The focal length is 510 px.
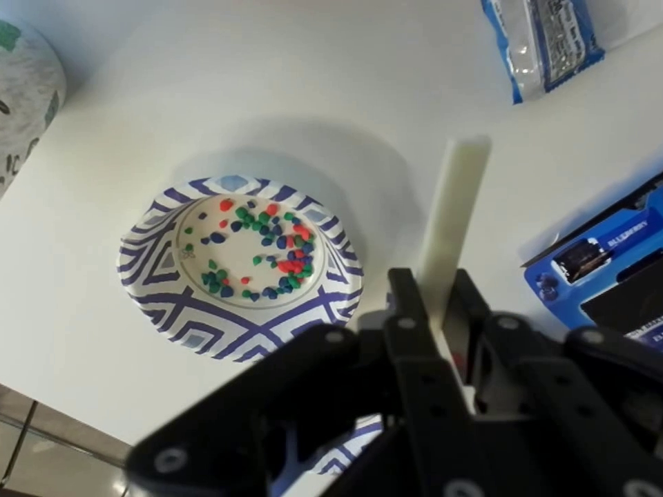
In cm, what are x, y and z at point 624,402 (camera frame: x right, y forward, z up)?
(6.5, 11.2, -3.4)

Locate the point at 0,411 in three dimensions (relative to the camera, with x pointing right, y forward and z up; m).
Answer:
(-1.107, 1.700, -0.544)

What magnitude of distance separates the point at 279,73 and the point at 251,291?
156mm

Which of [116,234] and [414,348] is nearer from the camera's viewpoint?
[414,348]

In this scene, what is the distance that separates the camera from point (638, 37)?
0.862 ft

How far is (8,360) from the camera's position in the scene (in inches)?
16.14

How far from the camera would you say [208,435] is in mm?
89

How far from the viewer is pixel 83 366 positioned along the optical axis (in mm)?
415

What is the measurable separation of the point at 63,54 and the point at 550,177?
0.283 metres

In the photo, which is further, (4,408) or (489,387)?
(4,408)

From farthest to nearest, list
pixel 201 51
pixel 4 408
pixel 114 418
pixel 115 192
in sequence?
pixel 4 408
pixel 114 418
pixel 115 192
pixel 201 51

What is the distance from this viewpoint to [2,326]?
15.20 inches

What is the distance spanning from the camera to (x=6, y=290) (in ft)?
1.191

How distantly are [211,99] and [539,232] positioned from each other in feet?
0.735

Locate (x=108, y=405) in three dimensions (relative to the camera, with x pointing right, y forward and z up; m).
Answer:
(-0.197, 0.449, -0.139)

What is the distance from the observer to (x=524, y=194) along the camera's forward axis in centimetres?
31.9

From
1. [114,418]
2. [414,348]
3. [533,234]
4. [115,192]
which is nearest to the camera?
[414,348]

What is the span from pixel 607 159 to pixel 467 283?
8.09 inches

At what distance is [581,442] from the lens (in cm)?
7.9

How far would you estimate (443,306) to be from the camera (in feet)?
0.529

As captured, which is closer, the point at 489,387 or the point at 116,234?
the point at 489,387

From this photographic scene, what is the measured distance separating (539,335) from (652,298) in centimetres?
24.4

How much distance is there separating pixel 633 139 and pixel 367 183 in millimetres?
158
